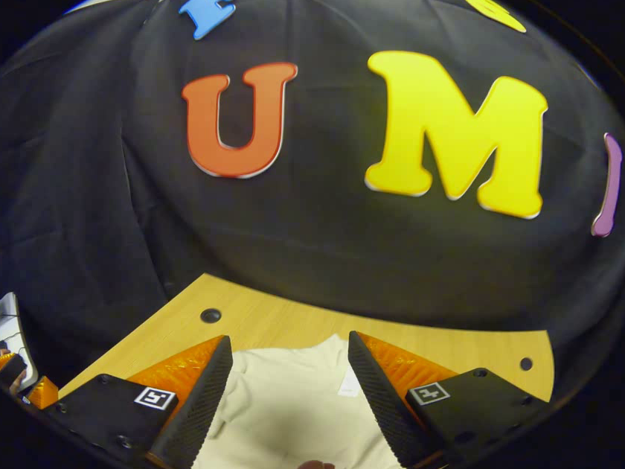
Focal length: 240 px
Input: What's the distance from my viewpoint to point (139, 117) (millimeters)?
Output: 467 mm
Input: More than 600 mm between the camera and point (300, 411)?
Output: No
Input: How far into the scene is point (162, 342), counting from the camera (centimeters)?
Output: 40.7 cm
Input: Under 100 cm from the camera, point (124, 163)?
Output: Yes
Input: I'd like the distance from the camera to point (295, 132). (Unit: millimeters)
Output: 417 mm
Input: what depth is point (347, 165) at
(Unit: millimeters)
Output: 420 mm
